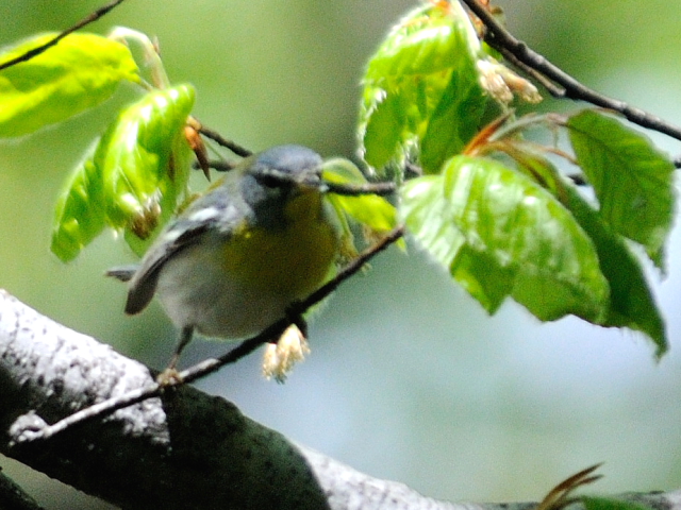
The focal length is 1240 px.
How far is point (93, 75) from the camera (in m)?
0.384
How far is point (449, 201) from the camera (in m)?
0.310
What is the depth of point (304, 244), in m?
0.483
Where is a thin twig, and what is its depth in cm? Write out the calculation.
Pixel: (213, 363)
Opposite edges: (15, 440), (401, 236)
Size in pixels = √((401 - 15)² + (440 - 236)²) = 437 px
Real size ≈ 13.4 cm
Depth = focal length × real size / size in pixels = 1240 × 13.4 / 437 = 38.0 cm
